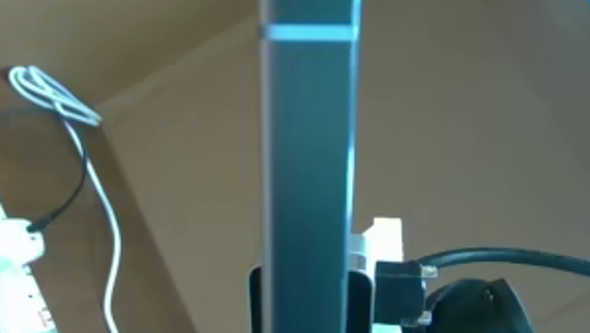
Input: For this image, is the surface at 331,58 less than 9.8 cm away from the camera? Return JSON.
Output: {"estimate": true}
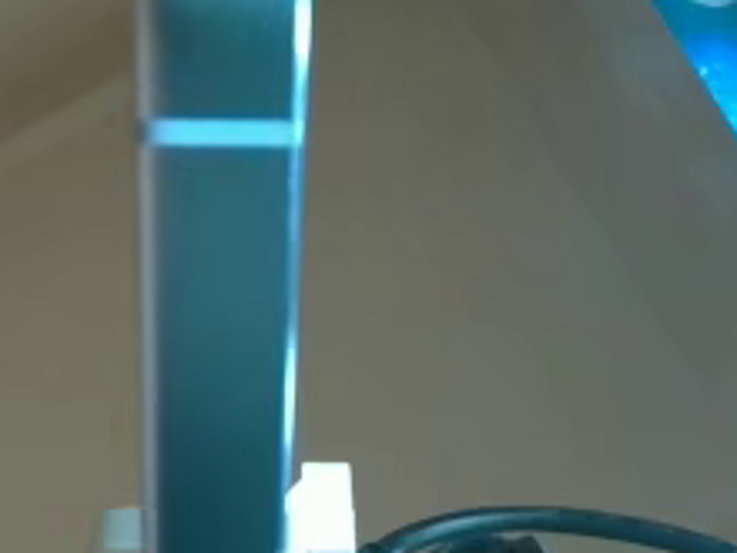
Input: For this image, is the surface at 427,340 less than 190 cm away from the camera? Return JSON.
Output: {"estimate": true}
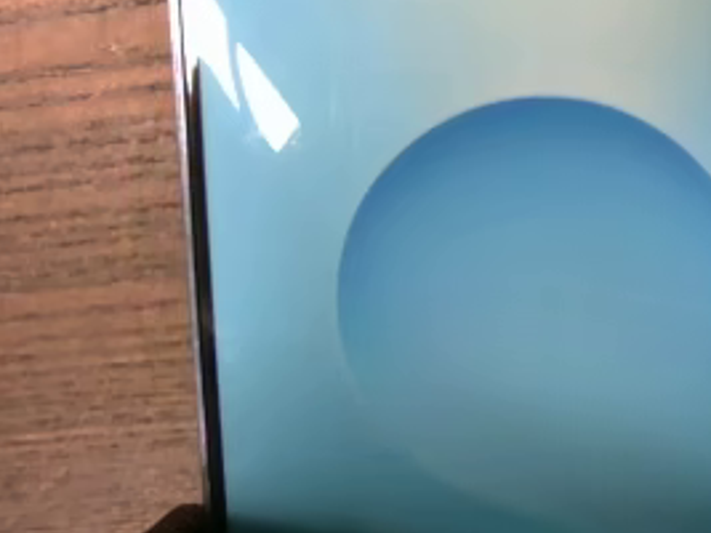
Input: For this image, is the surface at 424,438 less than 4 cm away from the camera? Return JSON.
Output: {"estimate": false}
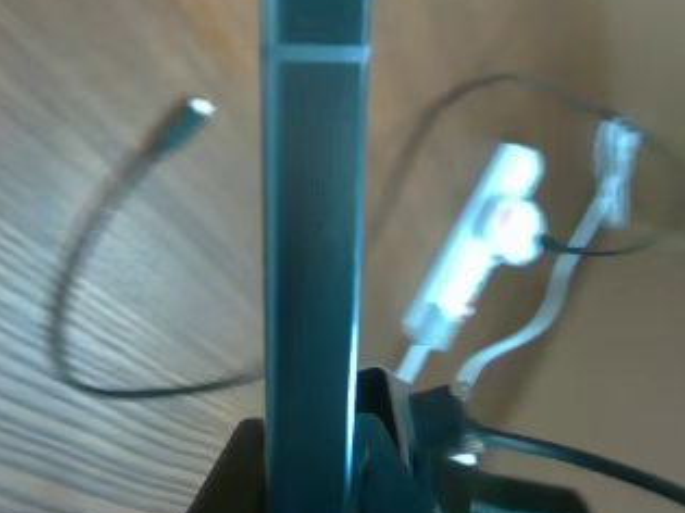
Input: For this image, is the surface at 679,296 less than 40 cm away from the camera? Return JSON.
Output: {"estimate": false}
